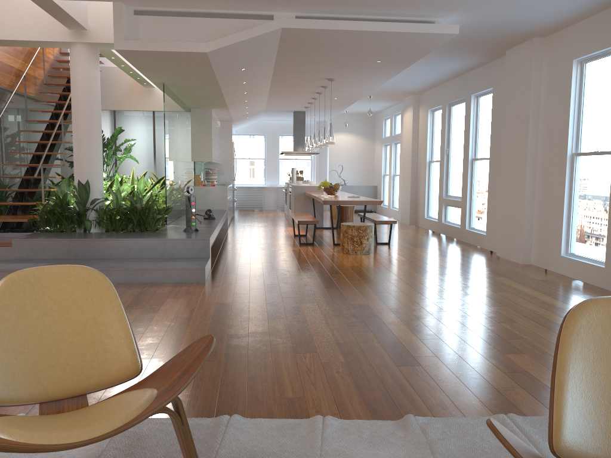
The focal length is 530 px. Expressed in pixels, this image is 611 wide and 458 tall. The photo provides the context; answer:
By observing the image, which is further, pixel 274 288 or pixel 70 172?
pixel 70 172

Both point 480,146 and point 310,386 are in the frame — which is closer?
point 310,386

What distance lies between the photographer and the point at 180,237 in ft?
19.4

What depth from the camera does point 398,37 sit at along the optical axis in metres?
5.57

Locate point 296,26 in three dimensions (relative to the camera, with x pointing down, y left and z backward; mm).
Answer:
(-2000, 91, -5224)

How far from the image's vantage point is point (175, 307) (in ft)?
14.2

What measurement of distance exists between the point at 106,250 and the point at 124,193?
3.86 feet

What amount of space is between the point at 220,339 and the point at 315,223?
4.50m

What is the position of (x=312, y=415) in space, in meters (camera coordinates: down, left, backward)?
(0.86, -0.03, -2.44)

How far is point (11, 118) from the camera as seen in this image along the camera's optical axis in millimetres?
7942

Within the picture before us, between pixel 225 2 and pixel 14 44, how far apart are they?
9.60ft

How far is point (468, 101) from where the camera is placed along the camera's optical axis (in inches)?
333

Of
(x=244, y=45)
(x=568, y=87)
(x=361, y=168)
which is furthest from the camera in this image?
(x=361, y=168)

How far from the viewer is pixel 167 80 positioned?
269 inches

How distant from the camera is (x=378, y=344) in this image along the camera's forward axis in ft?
11.3

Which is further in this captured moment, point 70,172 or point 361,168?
point 361,168

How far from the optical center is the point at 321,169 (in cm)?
1526

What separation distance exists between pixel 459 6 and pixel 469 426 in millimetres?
4150

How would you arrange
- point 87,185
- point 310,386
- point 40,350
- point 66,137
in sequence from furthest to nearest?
1. point 66,137
2. point 87,185
3. point 310,386
4. point 40,350

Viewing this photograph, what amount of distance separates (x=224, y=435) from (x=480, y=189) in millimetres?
6854

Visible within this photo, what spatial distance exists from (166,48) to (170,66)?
784 millimetres

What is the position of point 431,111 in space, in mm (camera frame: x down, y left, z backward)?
(-2305, -2456, -10349)

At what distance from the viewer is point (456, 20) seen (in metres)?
5.55
